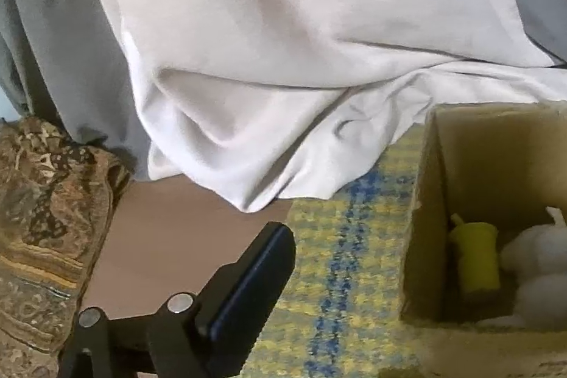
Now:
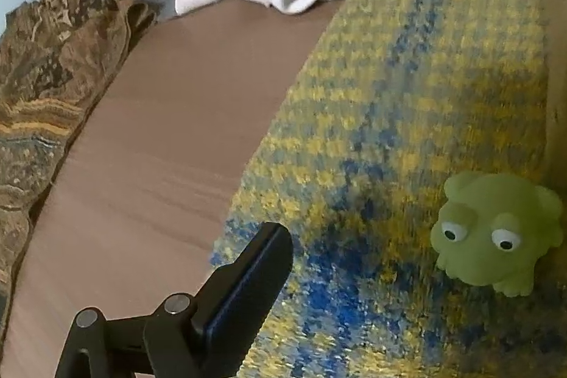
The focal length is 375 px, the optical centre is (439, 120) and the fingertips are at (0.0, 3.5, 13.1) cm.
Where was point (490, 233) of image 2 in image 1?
out of view
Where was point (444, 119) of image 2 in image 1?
[369, 334]
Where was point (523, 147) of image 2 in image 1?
[420, 356]
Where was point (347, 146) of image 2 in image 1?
[307, 350]
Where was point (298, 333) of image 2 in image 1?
out of view
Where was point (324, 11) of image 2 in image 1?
[276, 208]
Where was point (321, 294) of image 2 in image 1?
out of view
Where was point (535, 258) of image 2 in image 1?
out of view
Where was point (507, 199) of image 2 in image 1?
out of view
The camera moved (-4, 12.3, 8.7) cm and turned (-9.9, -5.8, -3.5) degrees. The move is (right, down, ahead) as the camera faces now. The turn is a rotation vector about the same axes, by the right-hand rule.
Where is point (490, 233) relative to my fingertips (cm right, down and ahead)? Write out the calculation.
Match in image 1: out of view, so can't triangulate
Estimated depth ≈ 11.9 cm
Right of the camera = (x − centre x) × depth ÷ focal length = (490 − 439) × 11.9 ÷ 375 = 1.6 cm
Down from the camera = (y − centre y) × depth ÷ focal length = (233 − 120) × 11.9 ÷ 375 = 3.6 cm
Offset = (right, down, depth) − fingertips = (1.6, 3.6, 11.9) − (0.0, 3.5, 13.1) = (1.6, 0.1, -1.2) cm
Would the fingertips close on that exact spot? yes
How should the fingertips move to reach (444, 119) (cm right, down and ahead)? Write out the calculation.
Match in image 1: (369, 334)
Lens distortion: too large to triangulate
Estimated depth ≈ 21.1 cm
Right of the camera = (x − centre x) × depth ÷ focal length = (444 − 439) × 21.1 ÷ 375 = 0.3 cm
Down from the camera = (y − centre y) × depth ÷ focal length = (119 − 120) × 21.1 ÷ 375 = -0.1 cm
Offset = (right, down, depth) − fingertips = (0.3, -0.1, 21.1) − (0.0, 3.5, 13.1) = (0.3, -3.6, 8.0) cm
Would the fingertips close on that exact spot? no
